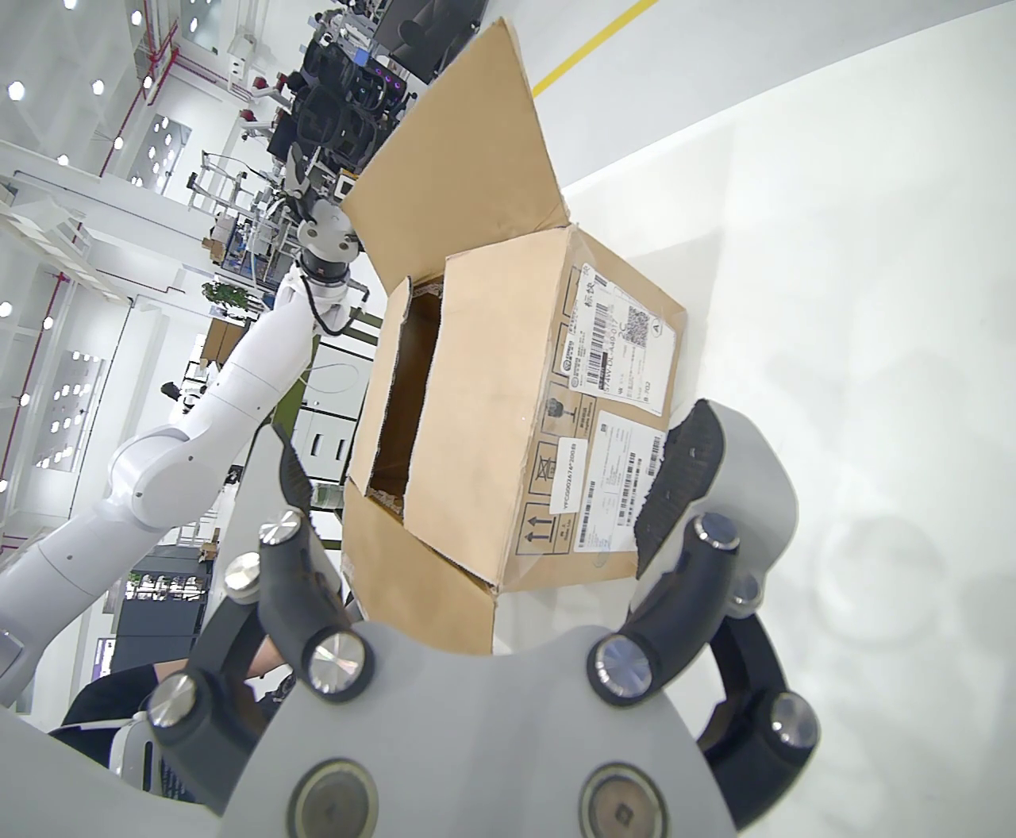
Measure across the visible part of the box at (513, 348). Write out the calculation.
Physical size ≈ 31.5 cm
Edges: (513, 590), (514, 41)
Apparent size = sqrt((514 - 513)^2 + (590 - 41)^2) = 549 px
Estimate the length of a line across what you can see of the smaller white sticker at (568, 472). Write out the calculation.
Physical size ≈ 4.9 cm
Edges: (564, 512), (573, 438)
Apparent size = sqrt((573 - 564)^2 + (512 - 438)^2) = 75 px
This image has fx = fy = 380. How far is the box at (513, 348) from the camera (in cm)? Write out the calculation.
Depth = focal length * physical size / apparent size = 380 * 31.5 / 549 = 21.8 cm
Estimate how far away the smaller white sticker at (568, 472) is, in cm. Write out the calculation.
Depth = focal length * physical size / apparent size = 380 * 4.9 / 75 = 24.8 cm
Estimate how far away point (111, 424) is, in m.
4.906
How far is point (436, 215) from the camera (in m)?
0.321
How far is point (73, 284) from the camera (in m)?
4.967
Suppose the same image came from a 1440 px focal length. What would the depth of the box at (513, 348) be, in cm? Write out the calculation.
Depth = focal length * physical size / apparent size = 1440 * 31.5 / 549 = 82.6 cm
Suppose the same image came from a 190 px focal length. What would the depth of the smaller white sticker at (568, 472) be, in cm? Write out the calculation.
Depth = focal length * physical size / apparent size = 190 * 4.9 / 75 = 12.4 cm
